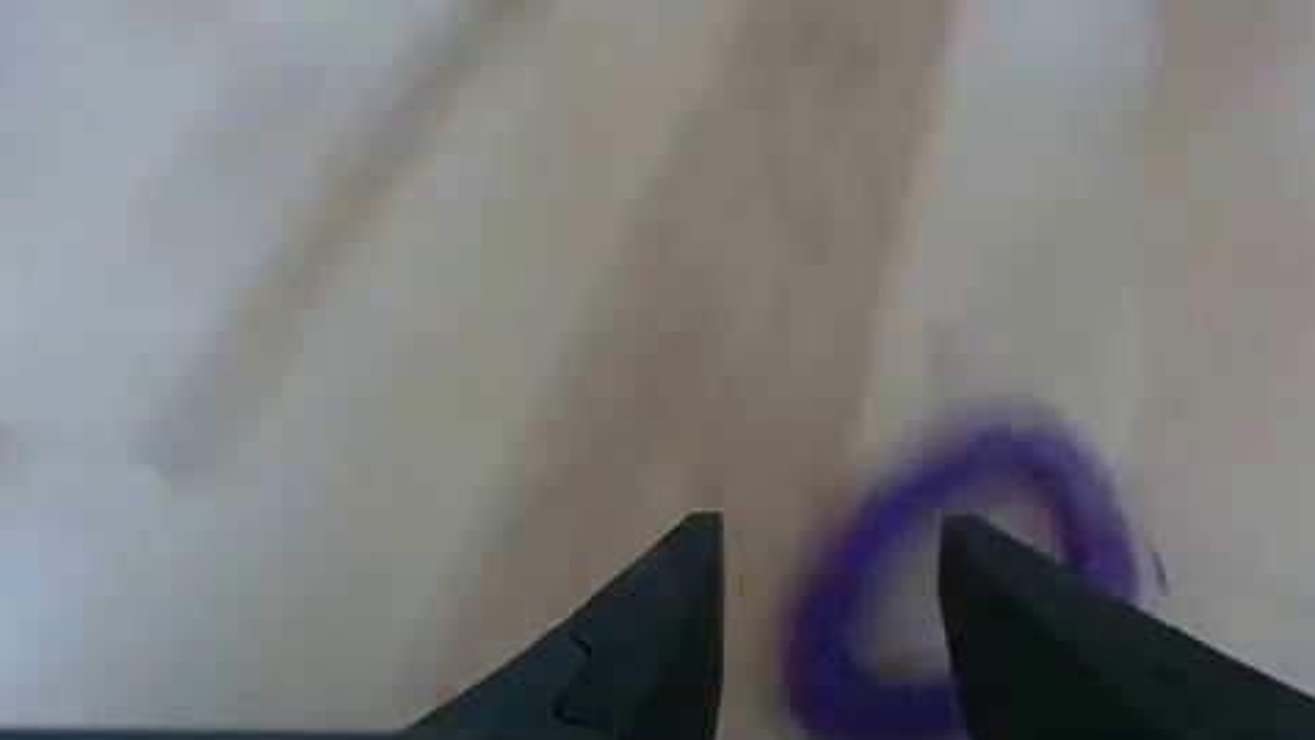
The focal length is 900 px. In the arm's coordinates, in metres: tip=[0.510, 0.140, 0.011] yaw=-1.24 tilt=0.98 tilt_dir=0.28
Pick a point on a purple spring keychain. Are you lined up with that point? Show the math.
Purple spring keychain: at (866, 713)
Where the gripper would land if lowered vertically: (815, 609)
Error right in the image ≈ 0.006 m
Error up in the image ≈ -0.015 m
Image right, in the arm's axes = (cos(yaw), sin(yaw)) = (cos(-1.24), sin(-1.24)) = (0.325, -0.946)
Image up, in the arm's axes = (-sin(yaw), cos(yaw)) = (0.946, 0.325)
Move = error right × image right + error up × image up = 0.006 × (0.325, -0.946) + (-0.015) × (0.946, 0.325) = (-0.012, -0.011) m
New position = tip + move = (0.510, 0.140) + (-0.012, -0.011) = (0.498, 0.129) m
Distance to move = √((-0.012)² + (-0.011)²) = 0.016 m
Lined up (within 0.02 m)? 0.016 < 0.02, so yes
